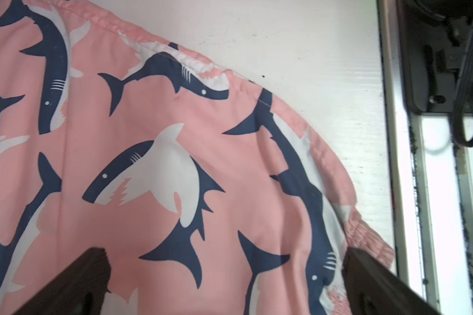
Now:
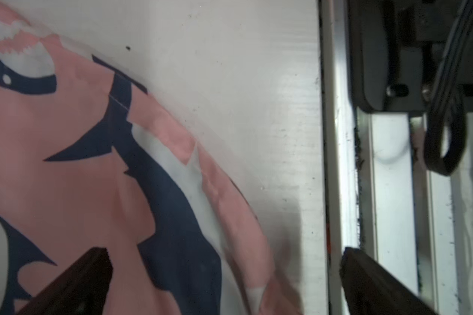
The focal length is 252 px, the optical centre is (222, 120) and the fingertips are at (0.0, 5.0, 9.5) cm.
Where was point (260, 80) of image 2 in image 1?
[342, 94]
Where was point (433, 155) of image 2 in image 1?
[460, 137]
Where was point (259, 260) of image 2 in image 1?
[347, 190]
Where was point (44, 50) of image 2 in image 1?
[225, 77]
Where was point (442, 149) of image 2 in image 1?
[468, 134]
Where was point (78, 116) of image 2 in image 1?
[239, 111]
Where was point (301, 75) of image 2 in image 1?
[369, 91]
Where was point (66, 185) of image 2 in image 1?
[232, 147]
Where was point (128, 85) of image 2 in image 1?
[270, 94]
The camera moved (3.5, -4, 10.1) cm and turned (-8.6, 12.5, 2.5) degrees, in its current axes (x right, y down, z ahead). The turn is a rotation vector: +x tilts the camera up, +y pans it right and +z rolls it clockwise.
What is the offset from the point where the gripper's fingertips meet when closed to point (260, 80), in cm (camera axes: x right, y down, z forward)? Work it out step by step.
Match in image 1: (342, 94)
Lens distortion: small
Without the rotation = (342, 94) rotated by (8.6, -12.5, -2.5) degrees = (280, 54)
Disparity in y = 54 - 80 = -26 px
Pixels from centre = 54 - 120 = -66 px
Depth = (focal length * move down - pixels from centre * move ahead) / disparity = (252 * (-4) - (-66) * 10.1) / (-26) = (-1008 - (-666.6)) / (-26) = -341.4 / (-26) = 13.1 cm
Right of the camera = (x - centre x) * depth / focal length = (260 - 222) * 13.1 / 252 = 2.0 cm
Down from the camera = (y - centre y) * depth / focal length = (80 - 120) * 13.1 / 252 = -2.1 cm
Offset = (right, down, depth) - fingertips = (2.0, -2.1, 13.1) - (0.0, 5.0, 9.5) = (2.0, -7.1, 3.6) cm
Between the fingers? no
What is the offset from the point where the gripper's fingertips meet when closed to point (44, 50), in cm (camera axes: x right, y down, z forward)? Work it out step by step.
Match in image 1: (225, 77)
Lens distortion: small
Without the rotation = (225, 77) rotated by (8.6, -12.5, -2.5) degrees = (165, 36)
Disparity in x = 165 - 44 = 121 px
Pixels from centre = 165 - 222 = -57 px
Depth = (focal length * move right - pixels from centre * move ahead) / disparity = (252 * 3.5 - (-57) * 10.1) / 121 = (882 - (-575.7)) / 121 = 1457.7 / 121 = 12.0 cm
Right of the camera ~ -8.5 cm
Down from the camera ~ -3.2 cm
Offset = (right, down, depth) - fingertips = (-8.5, -3.2, 12.0) - (0.0, 5.0, 9.5) = (-8.5, -8.2, 2.5) cm
Between the fingers? no
